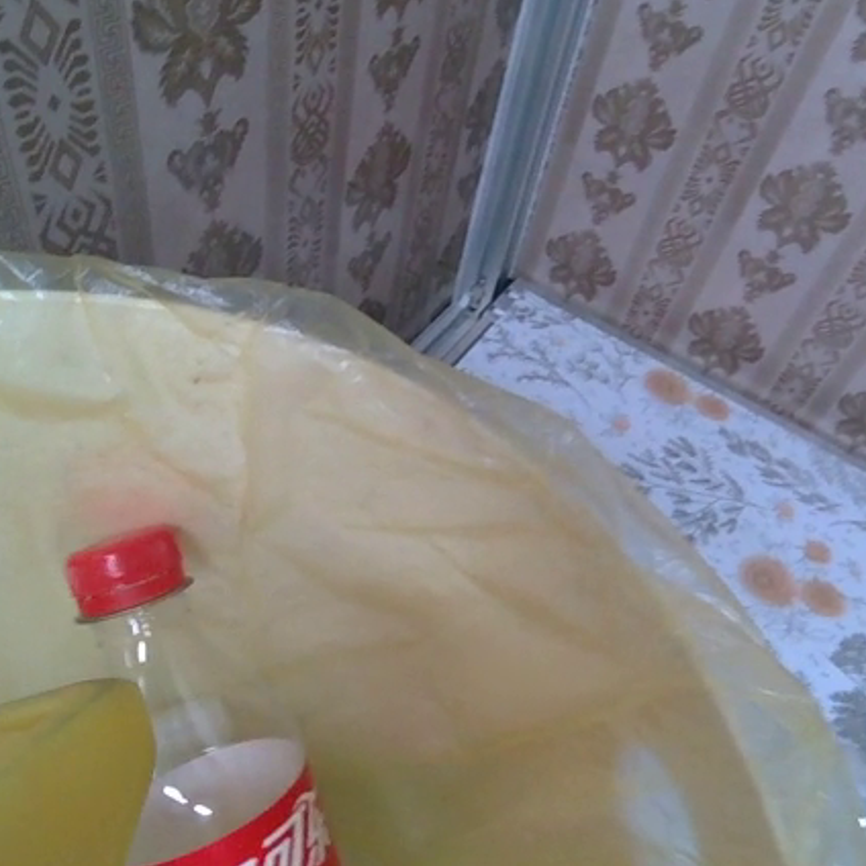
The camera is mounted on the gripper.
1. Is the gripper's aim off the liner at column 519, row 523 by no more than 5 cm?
Yes.
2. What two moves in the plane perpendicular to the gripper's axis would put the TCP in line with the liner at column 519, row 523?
Right: 0.1 cm, down: 2.9 cm.
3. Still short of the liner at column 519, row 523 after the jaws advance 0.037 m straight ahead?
Yes.
